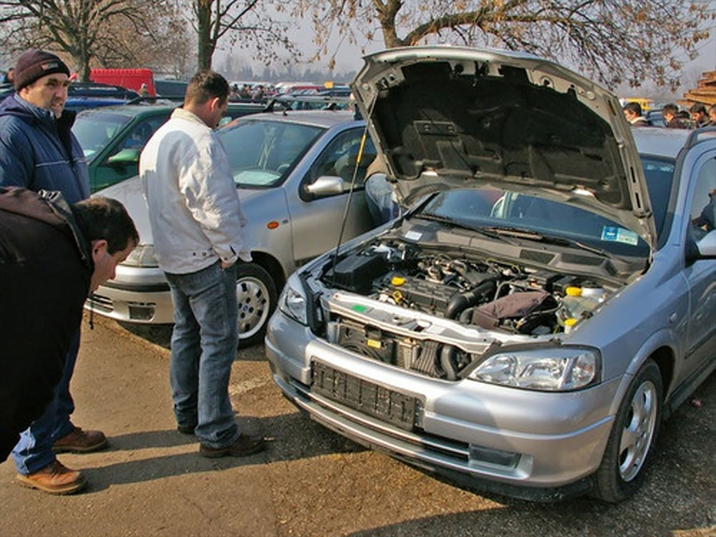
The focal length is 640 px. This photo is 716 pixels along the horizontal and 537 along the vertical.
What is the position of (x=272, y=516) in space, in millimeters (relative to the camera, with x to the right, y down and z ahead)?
(-394, 1142, 2949)

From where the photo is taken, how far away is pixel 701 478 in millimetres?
3328

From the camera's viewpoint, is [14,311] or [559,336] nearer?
[14,311]

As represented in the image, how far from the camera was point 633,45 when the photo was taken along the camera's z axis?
13.2 metres

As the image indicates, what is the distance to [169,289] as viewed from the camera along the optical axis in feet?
14.6

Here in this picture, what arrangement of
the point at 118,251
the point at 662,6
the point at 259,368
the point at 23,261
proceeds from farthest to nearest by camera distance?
the point at 662,6
the point at 259,368
the point at 118,251
the point at 23,261

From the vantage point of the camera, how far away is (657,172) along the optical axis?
3.85m

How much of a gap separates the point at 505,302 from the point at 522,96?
1054mm

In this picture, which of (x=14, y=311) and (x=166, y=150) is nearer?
(x=14, y=311)

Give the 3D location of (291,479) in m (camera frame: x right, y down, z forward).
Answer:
(-0.34, 1.07, 3.24)

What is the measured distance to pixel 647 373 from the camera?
3096mm

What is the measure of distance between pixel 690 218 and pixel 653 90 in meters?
13.8

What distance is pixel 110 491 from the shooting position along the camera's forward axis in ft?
10.2

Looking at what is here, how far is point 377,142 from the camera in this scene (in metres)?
4.09

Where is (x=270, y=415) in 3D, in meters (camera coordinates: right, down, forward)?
(-0.53, 0.89, 3.89)

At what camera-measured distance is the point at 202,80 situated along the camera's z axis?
306 centimetres

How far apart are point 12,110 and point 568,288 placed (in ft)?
9.35

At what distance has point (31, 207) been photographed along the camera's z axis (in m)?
1.62

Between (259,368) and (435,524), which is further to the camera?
(259,368)

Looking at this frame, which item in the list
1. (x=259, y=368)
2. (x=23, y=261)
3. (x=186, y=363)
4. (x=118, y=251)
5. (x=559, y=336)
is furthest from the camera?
(x=259, y=368)

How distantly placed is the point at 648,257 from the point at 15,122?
322cm

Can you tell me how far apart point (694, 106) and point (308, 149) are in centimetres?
917

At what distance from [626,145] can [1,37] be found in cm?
2520
